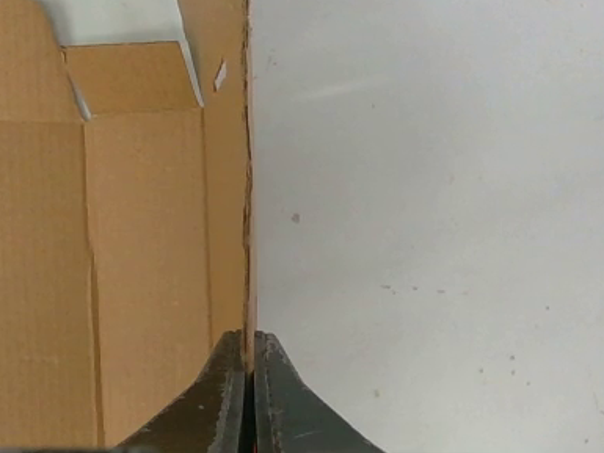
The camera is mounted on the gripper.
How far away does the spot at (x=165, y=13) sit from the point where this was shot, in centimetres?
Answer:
It's roughly 27 cm from the lens.
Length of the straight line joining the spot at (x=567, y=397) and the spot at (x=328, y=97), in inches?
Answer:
About 8 in, straight-line.
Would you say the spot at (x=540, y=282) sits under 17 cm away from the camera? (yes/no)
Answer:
No
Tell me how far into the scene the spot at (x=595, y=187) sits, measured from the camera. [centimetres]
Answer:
The spot at (x=595, y=187) sits about 35 cm away.
